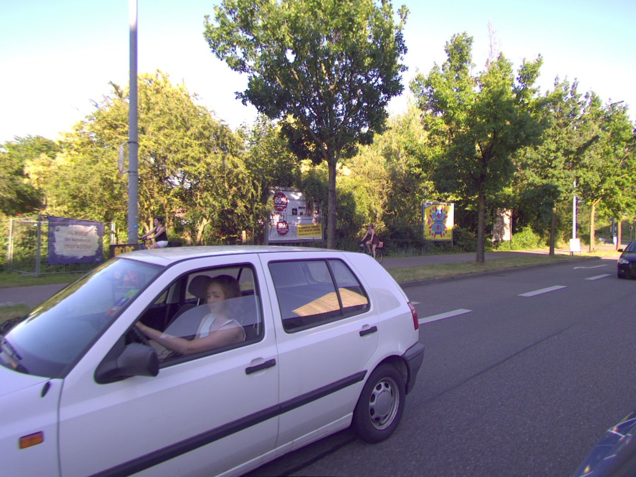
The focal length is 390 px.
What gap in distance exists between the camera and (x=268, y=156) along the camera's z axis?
62.4 feet

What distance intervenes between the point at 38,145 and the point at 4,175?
166 inches

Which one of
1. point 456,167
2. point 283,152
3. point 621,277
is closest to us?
point 621,277

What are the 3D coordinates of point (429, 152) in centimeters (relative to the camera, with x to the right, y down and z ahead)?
(504, -376, 1802)

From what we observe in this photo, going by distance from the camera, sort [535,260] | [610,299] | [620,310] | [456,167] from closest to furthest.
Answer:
1. [620,310]
2. [610,299]
3. [456,167]
4. [535,260]

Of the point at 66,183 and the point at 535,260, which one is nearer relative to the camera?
the point at 66,183

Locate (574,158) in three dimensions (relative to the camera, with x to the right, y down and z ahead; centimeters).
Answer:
(1507, -458, 2378)

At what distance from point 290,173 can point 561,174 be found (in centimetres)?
1558

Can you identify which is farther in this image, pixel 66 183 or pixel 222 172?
pixel 222 172

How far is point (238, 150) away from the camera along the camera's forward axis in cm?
1668

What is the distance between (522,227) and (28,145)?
142ft

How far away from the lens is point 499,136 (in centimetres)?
1692

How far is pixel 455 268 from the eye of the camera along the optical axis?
14.7 m

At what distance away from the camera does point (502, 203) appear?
31.9 metres

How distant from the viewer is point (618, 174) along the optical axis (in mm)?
29969

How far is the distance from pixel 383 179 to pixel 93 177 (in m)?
15.4

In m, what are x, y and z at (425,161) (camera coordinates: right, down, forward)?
(5.18, -3.58, 19.16)

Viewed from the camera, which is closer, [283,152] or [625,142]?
[283,152]

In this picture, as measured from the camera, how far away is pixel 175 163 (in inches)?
579

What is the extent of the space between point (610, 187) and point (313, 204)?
25.8 metres

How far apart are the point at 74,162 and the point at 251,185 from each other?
7.57 m

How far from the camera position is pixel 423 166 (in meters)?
19.1

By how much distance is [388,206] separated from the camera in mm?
23641
